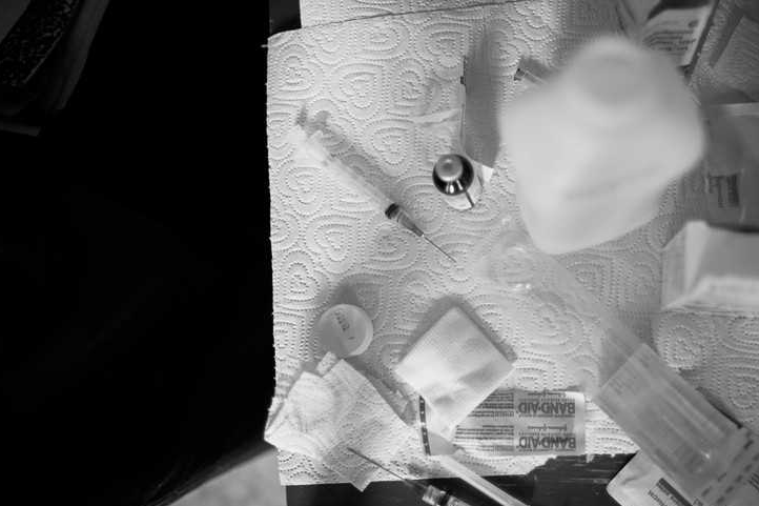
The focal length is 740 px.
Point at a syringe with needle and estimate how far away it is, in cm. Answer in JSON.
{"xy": [362, 184], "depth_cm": 39.6}
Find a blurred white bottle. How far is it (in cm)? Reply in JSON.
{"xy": [599, 145], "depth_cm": 29.5}
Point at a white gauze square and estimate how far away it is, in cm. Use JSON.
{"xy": [453, 366], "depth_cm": 38.3}
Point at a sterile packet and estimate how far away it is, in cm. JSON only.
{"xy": [633, 378], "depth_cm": 37.0}
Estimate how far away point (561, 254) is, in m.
0.38
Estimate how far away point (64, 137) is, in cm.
42.7
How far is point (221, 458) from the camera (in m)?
0.41
